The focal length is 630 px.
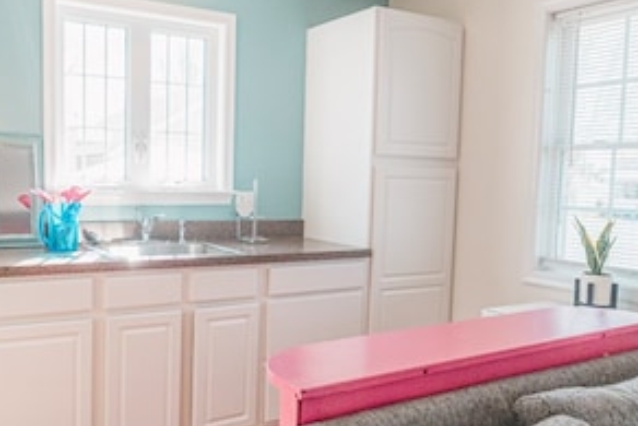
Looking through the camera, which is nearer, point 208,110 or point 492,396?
point 492,396

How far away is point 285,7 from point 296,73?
357 millimetres

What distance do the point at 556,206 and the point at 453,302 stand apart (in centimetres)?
77

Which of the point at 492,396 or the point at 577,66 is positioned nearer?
the point at 492,396

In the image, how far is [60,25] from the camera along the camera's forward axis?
285cm

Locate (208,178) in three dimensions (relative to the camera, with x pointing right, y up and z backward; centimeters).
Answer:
(-61, 19, -338)

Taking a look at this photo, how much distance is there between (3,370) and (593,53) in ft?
9.16

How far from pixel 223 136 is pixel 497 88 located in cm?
142

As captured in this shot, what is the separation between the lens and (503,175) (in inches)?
129

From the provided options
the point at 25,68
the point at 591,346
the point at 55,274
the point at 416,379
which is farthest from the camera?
the point at 25,68

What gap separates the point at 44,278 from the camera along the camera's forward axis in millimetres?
2244

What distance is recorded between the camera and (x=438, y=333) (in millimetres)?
1459

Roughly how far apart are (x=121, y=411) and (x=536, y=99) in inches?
92.2

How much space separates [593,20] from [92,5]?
2.27m

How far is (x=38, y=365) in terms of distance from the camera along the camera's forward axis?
226cm

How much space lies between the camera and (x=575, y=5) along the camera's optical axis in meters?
2.98

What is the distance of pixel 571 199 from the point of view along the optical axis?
3075 mm

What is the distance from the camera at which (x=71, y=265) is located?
2.28m

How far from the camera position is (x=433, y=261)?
3.46 m

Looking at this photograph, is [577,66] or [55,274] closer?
[55,274]

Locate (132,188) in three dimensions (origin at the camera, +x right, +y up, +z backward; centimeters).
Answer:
(-94, 12, -308)

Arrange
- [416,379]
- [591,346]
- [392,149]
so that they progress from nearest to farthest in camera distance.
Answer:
[416,379]
[591,346]
[392,149]

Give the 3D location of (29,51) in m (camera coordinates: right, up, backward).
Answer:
(-1.31, 0.73, -2.75)
